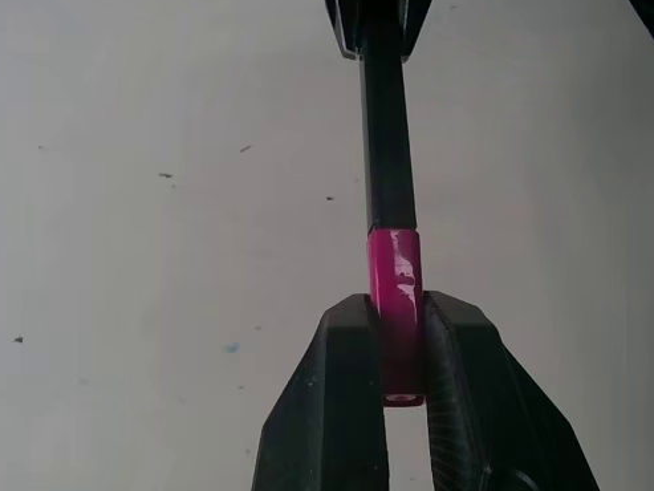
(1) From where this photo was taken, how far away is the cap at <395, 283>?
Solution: 9.6 cm.
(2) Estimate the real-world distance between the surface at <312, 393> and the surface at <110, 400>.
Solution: 11.5 cm.
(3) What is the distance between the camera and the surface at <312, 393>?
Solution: 6.9 cm.
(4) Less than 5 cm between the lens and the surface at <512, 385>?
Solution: No.
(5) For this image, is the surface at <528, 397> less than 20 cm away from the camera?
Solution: Yes.
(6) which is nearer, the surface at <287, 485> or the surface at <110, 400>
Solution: The surface at <287, 485>.
